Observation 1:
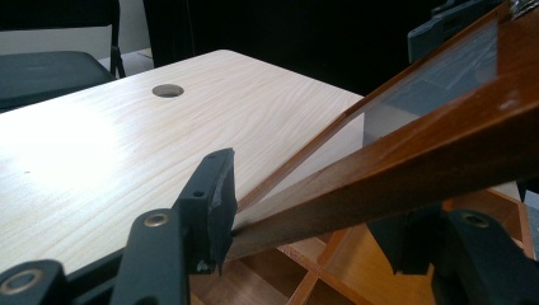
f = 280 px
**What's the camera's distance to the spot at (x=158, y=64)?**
1444 millimeters.

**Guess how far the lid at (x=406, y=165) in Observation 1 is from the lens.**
47 millimeters.

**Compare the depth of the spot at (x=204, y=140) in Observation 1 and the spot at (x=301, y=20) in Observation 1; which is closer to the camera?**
The spot at (x=204, y=140) in Observation 1.

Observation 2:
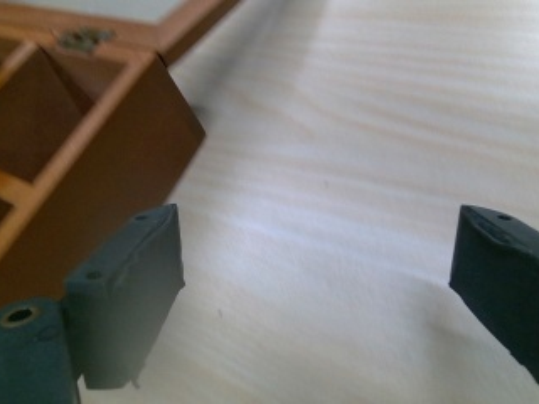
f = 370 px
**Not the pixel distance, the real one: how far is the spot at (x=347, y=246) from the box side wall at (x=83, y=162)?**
101 millimeters.

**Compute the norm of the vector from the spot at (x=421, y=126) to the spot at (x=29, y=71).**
169 millimeters.

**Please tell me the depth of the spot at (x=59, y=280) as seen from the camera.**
114 millimeters.

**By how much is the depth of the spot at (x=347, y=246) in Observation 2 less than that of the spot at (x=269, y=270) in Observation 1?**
82 millimeters.

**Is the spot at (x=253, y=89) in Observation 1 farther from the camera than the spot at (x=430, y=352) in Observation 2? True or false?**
True.

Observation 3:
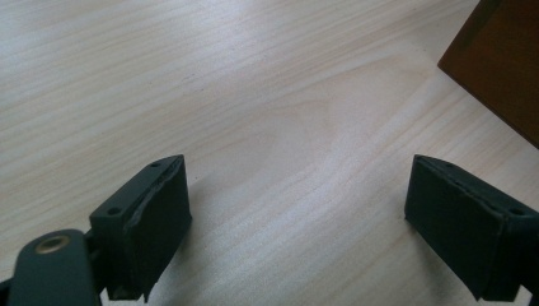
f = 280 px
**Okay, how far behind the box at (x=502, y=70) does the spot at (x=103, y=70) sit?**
21 millimeters.

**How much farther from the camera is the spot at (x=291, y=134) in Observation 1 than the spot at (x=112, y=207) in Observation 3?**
340 millimeters.

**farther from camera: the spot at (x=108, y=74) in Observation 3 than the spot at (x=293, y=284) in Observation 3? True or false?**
True.

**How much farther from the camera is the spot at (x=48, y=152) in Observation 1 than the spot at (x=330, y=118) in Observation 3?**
174 millimeters.

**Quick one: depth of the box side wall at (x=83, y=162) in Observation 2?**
129 millimeters.

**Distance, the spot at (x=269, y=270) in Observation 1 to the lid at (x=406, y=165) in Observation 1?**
200 millimeters.

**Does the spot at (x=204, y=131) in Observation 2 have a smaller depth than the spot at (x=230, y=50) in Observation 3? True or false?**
False.

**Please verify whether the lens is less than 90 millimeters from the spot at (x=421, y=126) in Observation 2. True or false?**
False.

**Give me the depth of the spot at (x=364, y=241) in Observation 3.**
104 millimeters.

